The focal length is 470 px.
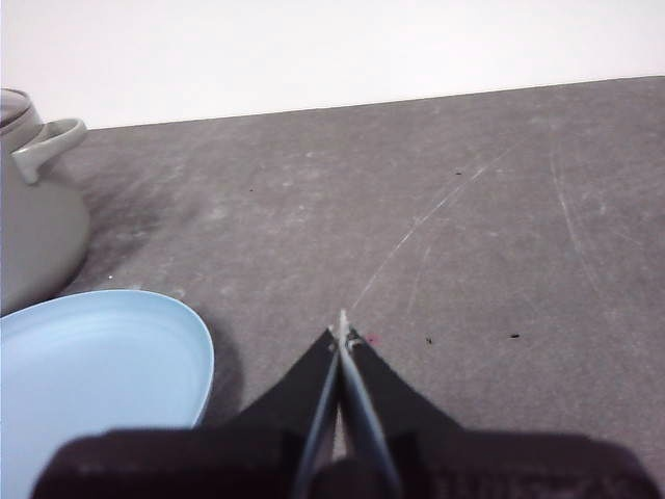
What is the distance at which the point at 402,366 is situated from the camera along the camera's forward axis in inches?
11.08

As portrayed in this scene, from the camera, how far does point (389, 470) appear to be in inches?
2.85

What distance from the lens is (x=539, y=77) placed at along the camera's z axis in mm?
714

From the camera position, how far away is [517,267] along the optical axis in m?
0.35

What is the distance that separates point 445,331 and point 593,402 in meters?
0.09

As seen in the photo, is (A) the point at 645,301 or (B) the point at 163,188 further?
(B) the point at 163,188

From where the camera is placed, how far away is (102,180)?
0.59 meters

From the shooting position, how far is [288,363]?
0.29 meters

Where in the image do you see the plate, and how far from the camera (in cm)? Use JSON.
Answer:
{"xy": [98, 365], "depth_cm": 30.2}

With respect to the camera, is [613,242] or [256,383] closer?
[256,383]

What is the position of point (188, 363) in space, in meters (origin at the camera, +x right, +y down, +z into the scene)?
(-0.095, 0.072, 0.292)

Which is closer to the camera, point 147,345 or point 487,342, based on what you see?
point 487,342

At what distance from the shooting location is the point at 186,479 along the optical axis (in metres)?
0.05

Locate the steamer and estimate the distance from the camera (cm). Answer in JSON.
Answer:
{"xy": [30, 222], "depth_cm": 33.6}

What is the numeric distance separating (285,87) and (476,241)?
0.48m

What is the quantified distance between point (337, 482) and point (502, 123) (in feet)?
2.00

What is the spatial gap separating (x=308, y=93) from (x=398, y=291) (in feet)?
1.64

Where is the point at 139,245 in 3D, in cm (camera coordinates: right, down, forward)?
(-18.8, -0.2, 43.9)

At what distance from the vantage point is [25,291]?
0.34 metres
